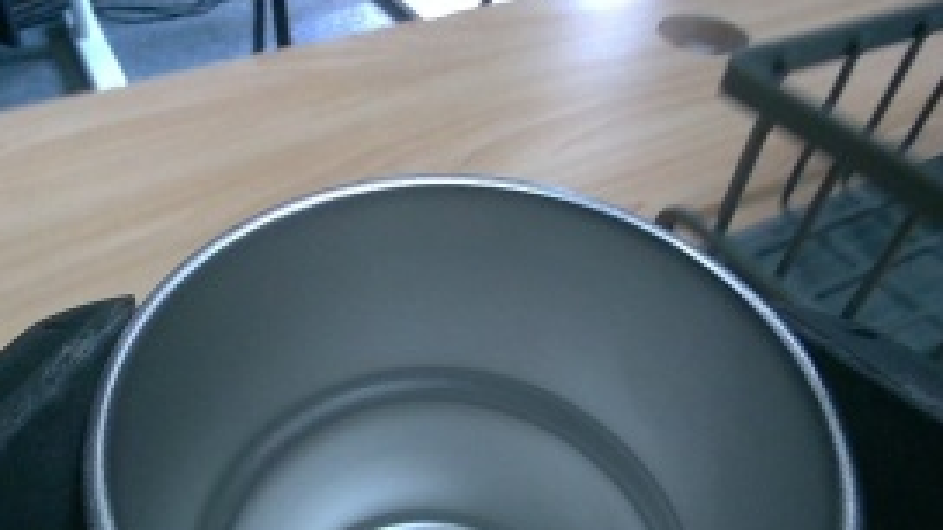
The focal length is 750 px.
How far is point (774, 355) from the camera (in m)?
0.077
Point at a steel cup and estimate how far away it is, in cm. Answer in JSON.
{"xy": [469, 476], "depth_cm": 11.6}
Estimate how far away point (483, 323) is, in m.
0.101
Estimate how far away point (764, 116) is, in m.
0.169
